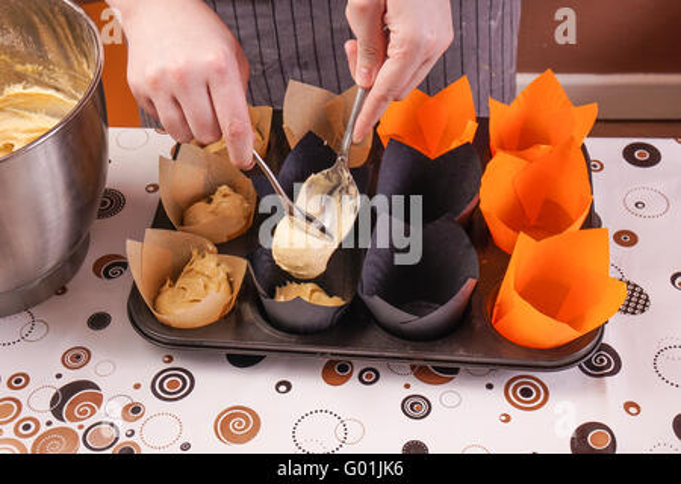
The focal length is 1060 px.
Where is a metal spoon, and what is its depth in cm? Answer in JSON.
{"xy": [339, 174], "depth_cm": 85.0}
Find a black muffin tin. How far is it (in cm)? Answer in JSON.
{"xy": [354, 316], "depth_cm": 78.6}
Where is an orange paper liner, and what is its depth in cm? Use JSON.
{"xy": [557, 289], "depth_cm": 77.7}
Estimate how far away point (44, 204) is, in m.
0.736
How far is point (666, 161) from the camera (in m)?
0.894
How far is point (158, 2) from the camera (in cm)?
79.0
